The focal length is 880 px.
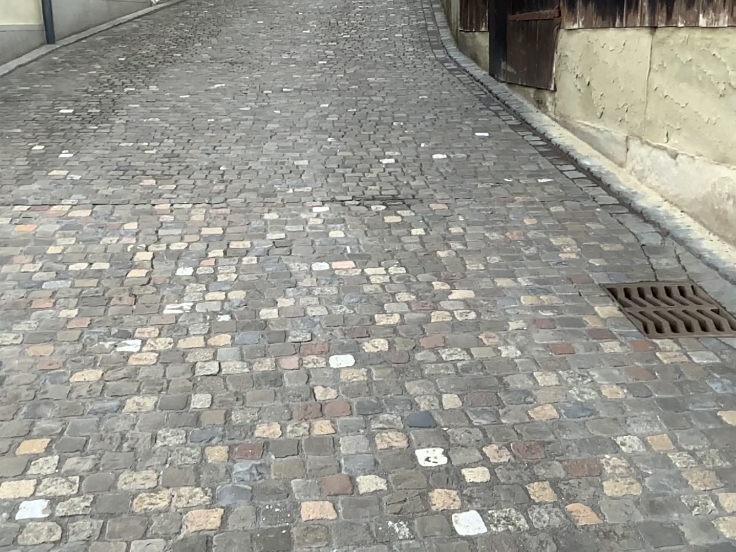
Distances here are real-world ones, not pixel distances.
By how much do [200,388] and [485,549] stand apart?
45.8 inches

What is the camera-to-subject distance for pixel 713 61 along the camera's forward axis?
4.00m

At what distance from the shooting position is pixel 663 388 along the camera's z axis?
2.89 metres

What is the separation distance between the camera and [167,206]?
456cm

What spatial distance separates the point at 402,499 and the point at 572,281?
5.56 feet

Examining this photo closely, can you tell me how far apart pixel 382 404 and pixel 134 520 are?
2.88 ft

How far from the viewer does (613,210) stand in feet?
15.2

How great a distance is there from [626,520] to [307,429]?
36.8 inches

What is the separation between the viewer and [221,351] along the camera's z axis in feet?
10.3

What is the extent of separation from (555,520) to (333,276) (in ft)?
5.69

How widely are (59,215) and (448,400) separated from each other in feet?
8.44

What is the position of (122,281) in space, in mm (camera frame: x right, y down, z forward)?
(-1047, 21, 3690)

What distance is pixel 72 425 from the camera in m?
2.65

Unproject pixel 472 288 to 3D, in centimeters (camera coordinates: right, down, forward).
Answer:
(43, 5, 363)

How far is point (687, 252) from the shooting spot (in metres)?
4.05

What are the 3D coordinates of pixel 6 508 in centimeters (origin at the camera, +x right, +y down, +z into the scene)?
(-95, 61, 227)

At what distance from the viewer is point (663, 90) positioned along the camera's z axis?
179 inches

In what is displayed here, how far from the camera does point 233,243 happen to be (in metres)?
4.08
